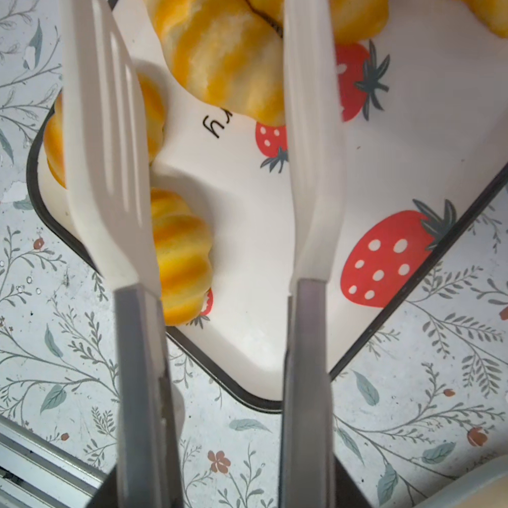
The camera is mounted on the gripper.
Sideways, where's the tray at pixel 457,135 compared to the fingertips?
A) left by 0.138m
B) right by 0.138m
B
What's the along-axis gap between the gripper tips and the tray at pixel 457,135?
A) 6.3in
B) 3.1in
A
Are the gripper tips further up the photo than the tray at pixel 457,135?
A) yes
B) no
B
